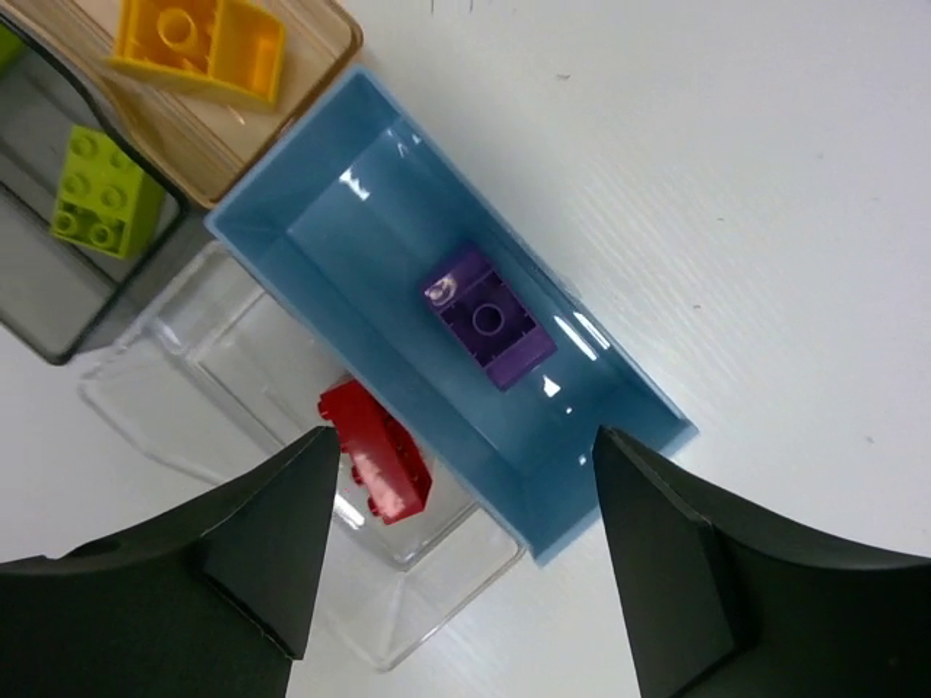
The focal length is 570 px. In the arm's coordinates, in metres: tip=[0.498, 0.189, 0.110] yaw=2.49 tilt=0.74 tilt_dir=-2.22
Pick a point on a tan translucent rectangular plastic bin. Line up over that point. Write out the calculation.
Tan translucent rectangular plastic bin: at (198, 141)
Where the gripper would land: (468, 374)
Gap right in the image ≈ -0.119 m
Gap up in the image ≈ 0.104 m
Image right, in the arm's axes = (cos(yaw), sin(yaw)) = (cos(2.49), sin(2.49)) = (-0.795, 0.606)
Image up, in the arm's axes = (-sin(yaw), cos(yaw)) = (-0.606, -0.795)
Move = gap right · image right + gap up · image up = -0.119 · (-0.795, 0.606) + 0.104 · (-0.606, -0.795) = (0.032, -0.155) m
Goal = tip + move = (0.498, 0.189) + (0.032, -0.155) = (0.530, 0.034) m
Distance to move = √(0.032² + (-0.155)²) = 0.158 m
Lined up before the move (within 0.02 m)? 0.158 ≥ 0.02, so no
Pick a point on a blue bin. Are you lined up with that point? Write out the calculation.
Blue bin: at (346, 214)
Where the gripper would land: (468, 374)
Gap right in the image ≈ -0.054 m
Gap up in the image ≈ 0.072 m
Image right, in the arm's axes = (cos(yaw), sin(yaw)) = (cos(2.49), sin(2.49)) = (-0.795, 0.606)
Image up, in the arm's axes = (-sin(yaw), cos(yaw)) = (-0.606, -0.795)
Move = gap right · image right + gap up · image up = -0.054 · (-0.795, 0.606) + 0.072 · (-0.606, -0.795) = (-0.001, -0.090) m
Goal = tip + move = (0.498, 0.189) + (-0.001, -0.090) = (0.497, 0.099) m
Distance to move = √((-0.001)² + (-0.090)²) = 0.090 m
Lined up (within 0.02 m)? 0.090 ≥ 0.02, so no
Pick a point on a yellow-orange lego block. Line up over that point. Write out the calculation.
Yellow-orange lego block: at (211, 50)
Where the gripper would land: (468, 374)
Gap right in the image ≈ -0.092 m
Gap up in the image ≈ 0.126 m
Image right, in the arm's axes = (cos(yaw), sin(yaw)) = (cos(2.49), sin(2.49)) = (-0.795, 0.606)
Image up, in the arm's axes = (-sin(yaw), cos(yaw)) = (-0.606, -0.795)
Move = gap right · image right + gap up · image up = -0.092 · (-0.795, 0.606) + 0.126 · (-0.606, -0.795) = (-0.003, -0.156) m
Goal = tip + move = (0.498, 0.189) + (-0.003, -0.156) = (0.495, 0.033) m
Distance to move = √((-0.003)² + (-0.156)²) = 0.156 m
Lined up before the move (within 0.02 m)? 0.156 ≥ 0.02, so no
